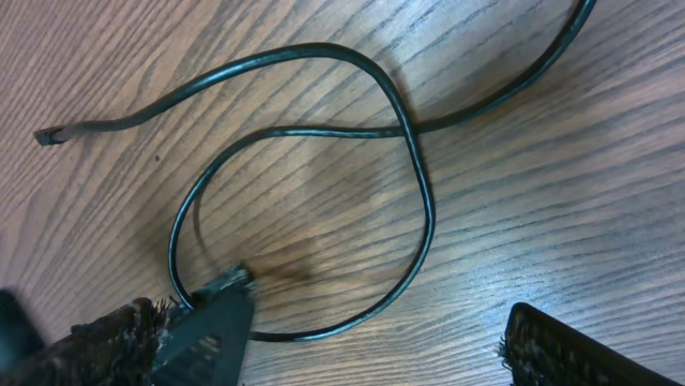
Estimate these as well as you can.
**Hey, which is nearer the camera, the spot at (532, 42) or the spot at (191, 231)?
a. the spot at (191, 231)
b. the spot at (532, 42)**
b

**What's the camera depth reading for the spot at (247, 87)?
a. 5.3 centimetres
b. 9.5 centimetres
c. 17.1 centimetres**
c

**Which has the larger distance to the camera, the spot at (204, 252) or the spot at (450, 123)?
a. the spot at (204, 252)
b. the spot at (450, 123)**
a

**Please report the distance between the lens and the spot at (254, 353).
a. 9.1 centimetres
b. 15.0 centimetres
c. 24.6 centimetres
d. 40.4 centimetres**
c

